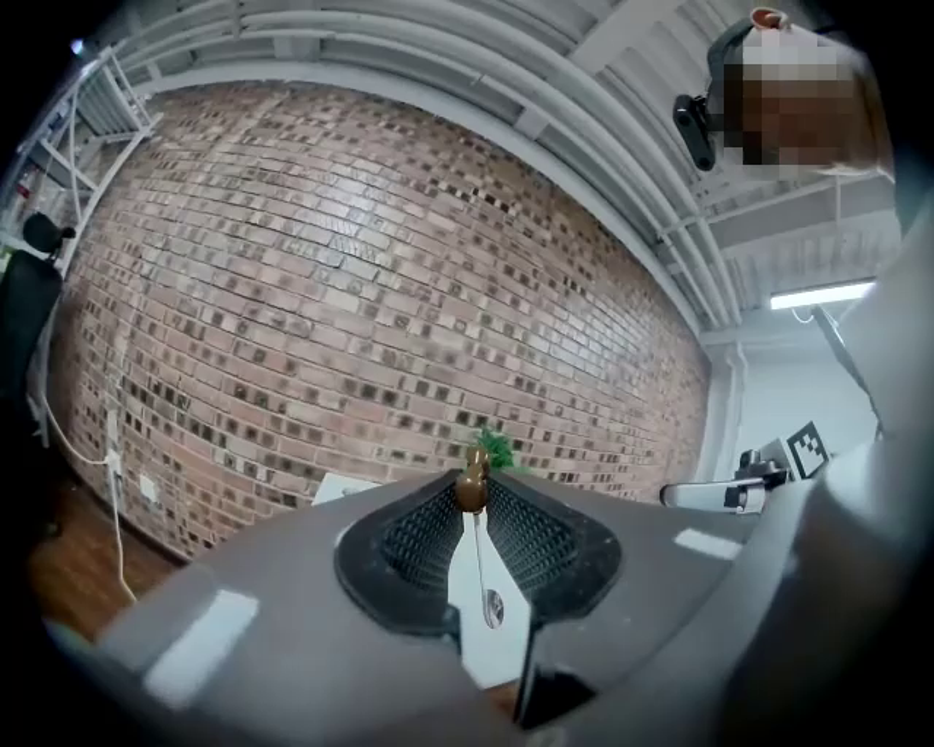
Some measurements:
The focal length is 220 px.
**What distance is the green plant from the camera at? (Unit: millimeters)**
Roughly 655 mm

